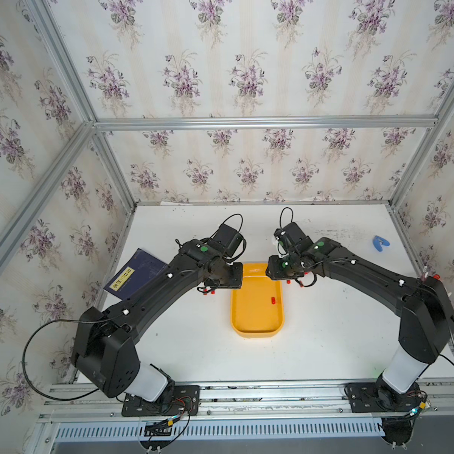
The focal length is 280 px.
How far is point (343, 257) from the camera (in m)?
0.582
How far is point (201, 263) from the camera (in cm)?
54.8
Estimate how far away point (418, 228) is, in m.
1.122
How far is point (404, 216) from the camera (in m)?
1.222
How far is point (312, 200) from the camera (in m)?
1.267
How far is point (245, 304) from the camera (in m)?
0.922
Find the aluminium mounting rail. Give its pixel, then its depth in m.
(453, 398), 0.765 m
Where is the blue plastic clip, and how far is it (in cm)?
(378, 241), 108.3 cm
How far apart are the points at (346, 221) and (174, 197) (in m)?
0.764
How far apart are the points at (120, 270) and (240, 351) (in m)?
0.510
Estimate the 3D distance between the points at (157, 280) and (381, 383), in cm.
57.7
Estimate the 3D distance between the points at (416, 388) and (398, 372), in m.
0.246
